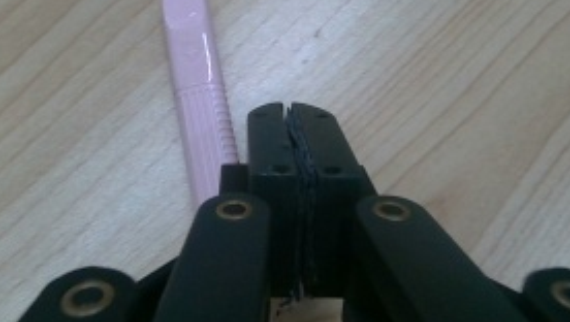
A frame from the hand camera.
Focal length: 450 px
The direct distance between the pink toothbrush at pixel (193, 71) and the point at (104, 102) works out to 2.5 cm.
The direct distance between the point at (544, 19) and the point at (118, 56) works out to 12.6 cm.
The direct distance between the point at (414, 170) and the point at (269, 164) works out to 5.4 cm.
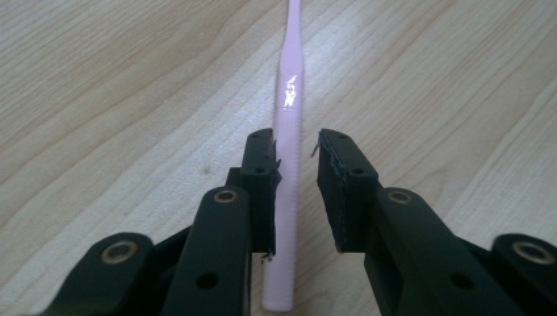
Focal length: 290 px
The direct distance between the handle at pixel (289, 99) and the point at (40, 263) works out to 13.0 cm.
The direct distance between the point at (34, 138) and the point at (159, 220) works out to 6.8 cm.
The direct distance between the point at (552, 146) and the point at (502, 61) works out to 5.1 cm.
